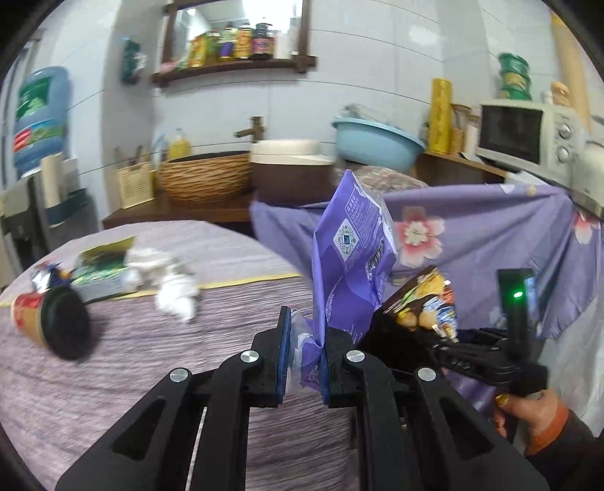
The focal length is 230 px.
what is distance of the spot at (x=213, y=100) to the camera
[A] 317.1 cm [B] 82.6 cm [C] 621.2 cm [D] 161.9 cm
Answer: B
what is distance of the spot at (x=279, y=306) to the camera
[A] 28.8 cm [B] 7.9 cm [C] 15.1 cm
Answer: A
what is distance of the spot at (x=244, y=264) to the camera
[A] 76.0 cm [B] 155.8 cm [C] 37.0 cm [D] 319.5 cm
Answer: C
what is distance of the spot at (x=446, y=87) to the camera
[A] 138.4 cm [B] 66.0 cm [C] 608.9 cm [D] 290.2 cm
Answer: B
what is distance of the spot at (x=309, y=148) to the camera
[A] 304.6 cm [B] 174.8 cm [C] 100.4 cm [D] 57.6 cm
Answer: D
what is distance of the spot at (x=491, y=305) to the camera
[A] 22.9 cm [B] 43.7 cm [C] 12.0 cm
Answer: B
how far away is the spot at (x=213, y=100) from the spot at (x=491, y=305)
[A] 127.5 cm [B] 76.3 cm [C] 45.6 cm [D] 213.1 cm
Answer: A
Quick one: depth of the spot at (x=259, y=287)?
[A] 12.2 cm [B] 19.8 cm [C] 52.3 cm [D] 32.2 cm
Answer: D
